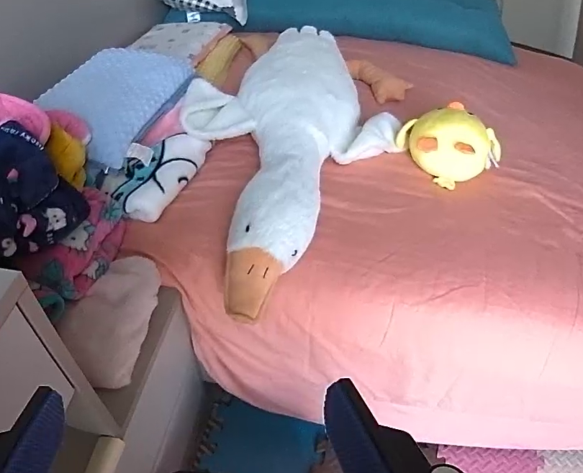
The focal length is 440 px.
- depth at the point at (415, 313): 69.3 cm.
- the point at (260, 359) distance to camera: 78.5 cm.
- distance from camera to the point at (75, 371): 41.4 cm.
- spatial distance the point at (415, 313) to the point at (75, 371): 51.4 cm.
- the point at (531, 155) distance from viewpoint: 100.1 cm.
- closest to lens, the point at (419, 101) or the point at (442, 58): The point at (419, 101).
- Distance (the point at (442, 58), the point at (543, 203)): 82.1 cm.
